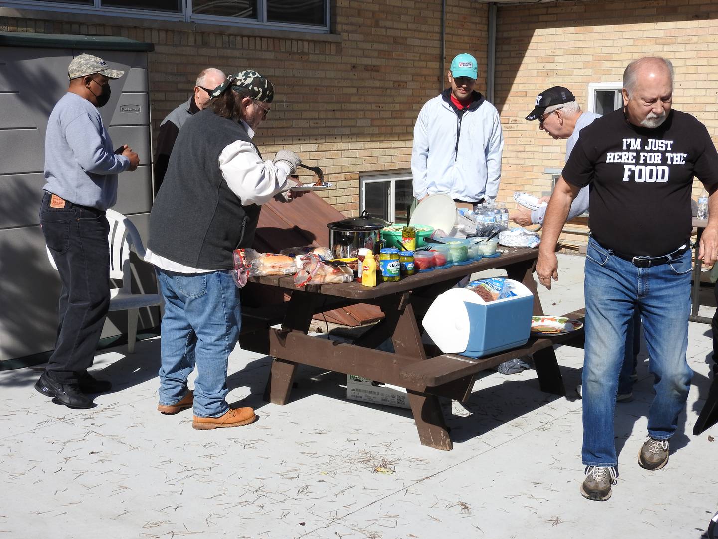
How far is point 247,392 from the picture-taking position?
5500 millimetres

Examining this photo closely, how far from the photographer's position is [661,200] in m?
3.82

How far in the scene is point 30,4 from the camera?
631cm

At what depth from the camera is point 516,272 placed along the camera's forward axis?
5.66 m

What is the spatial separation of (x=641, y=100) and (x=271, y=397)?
2.85 m

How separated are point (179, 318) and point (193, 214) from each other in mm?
713

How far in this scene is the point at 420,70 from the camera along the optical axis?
9797 mm

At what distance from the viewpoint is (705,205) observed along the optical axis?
758 cm

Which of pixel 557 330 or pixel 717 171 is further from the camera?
pixel 557 330

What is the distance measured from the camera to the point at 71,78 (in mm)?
5078

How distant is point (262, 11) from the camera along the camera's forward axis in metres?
8.12

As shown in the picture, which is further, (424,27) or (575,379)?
(424,27)

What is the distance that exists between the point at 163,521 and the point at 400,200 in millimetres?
6802

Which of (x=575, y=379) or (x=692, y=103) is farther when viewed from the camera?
(x=692, y=103)

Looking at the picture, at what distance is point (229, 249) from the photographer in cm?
460

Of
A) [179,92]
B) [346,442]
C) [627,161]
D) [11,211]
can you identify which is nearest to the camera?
[627,161]

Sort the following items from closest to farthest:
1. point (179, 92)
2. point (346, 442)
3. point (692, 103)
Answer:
point (346, 442) → point (179, 92) → point (692, 103)

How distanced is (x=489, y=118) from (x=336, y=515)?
3684 millimetres

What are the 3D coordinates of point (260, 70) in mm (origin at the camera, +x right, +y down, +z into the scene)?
(-955, -1932, 8023)

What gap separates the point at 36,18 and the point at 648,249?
4739 millimetres

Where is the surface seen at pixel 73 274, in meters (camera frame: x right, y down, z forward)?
(-1.77, 0.03, 5.12)

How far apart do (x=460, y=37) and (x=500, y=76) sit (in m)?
0.94

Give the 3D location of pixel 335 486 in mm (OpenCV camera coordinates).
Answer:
(-114, 1068, 4070)
